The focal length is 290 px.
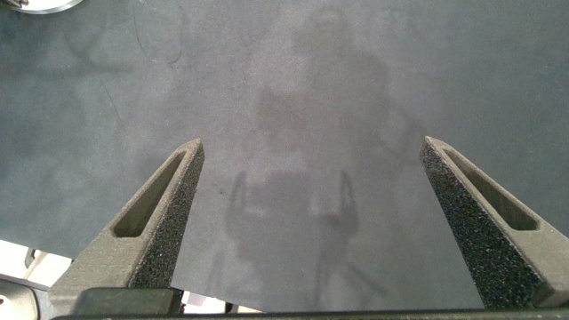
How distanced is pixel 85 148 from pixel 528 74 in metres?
0.460

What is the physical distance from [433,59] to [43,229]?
0.429 m

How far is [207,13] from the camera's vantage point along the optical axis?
28.9 centimetres

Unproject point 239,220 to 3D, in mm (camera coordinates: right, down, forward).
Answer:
(-49, 60, 288)

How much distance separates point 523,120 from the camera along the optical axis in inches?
11.79

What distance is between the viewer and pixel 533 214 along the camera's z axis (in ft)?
0.269

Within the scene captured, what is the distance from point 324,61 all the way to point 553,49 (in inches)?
9.55

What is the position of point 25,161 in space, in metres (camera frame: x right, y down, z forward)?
(-0.259, 0.001, 0.282)

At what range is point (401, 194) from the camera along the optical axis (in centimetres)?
29.4

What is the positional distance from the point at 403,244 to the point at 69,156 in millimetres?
345

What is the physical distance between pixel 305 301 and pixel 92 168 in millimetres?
250

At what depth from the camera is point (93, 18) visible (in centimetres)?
28.6

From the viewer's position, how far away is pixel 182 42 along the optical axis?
0.946 ft

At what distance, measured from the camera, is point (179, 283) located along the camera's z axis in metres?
0.286

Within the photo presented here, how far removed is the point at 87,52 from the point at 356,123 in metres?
0.279

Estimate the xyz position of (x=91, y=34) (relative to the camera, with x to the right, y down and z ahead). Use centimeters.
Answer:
(-19.7, -12.6, 28.6)

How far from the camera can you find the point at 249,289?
11.32 inches

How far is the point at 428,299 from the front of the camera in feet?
0.959
